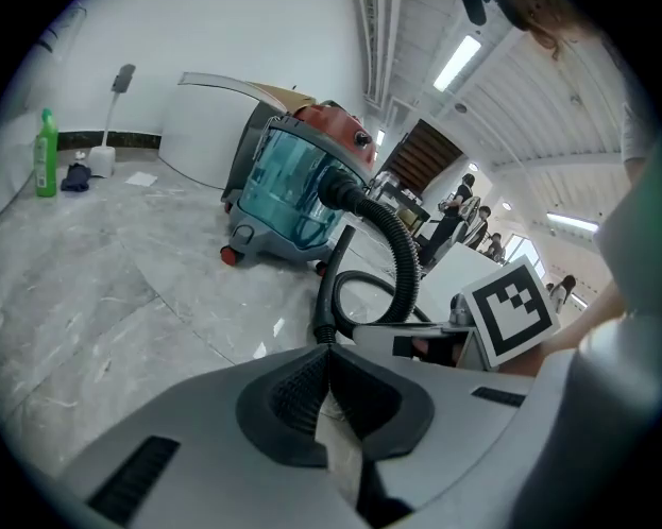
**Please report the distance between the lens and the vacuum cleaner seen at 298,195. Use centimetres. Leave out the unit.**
33.6

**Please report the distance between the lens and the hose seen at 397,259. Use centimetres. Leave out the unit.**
23.4

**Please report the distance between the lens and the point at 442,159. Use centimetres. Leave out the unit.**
309.7

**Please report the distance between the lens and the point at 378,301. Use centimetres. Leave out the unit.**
62.7

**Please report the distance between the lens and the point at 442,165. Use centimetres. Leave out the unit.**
321.8

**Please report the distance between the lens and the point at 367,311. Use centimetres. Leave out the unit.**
51.6

